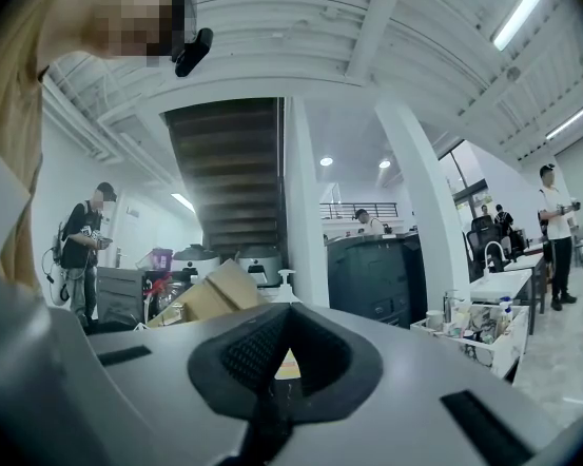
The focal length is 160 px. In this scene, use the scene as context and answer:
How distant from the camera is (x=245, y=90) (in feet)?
3.663

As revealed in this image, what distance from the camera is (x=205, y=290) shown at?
1.981 ft

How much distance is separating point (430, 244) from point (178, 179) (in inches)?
139.27

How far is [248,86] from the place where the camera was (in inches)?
42.80

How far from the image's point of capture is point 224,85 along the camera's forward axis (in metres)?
1.037

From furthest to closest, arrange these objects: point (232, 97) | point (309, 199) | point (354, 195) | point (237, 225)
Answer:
point (354, 195), point (237, 225), point (232, 97), point (309, 199)

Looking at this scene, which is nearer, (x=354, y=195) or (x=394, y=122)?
(x=394, y=122)

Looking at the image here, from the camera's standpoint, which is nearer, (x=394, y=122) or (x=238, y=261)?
(x=394, y=122)

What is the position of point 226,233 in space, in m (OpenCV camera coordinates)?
(-1.139, 0.016, 2.669)

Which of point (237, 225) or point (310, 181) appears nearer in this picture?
point (310, 181)

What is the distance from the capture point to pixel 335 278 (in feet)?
3.612

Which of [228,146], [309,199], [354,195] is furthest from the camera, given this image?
[354,195]

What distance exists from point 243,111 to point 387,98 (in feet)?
4.844

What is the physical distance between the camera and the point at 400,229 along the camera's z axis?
6.390 m

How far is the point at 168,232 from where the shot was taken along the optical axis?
10.694ft

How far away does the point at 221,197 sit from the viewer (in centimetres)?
218.4

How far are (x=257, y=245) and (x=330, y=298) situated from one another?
6.153ft

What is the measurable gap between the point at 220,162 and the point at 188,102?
2.587 feet

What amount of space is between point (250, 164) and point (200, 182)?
2.488 feet

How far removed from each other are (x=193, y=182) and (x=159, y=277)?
5.071 feet

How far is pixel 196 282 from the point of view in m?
1.395

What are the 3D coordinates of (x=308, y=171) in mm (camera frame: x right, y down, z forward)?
(115, -421, 1036)

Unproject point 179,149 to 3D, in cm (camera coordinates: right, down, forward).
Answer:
(-139.1, -102.1, 158.8)
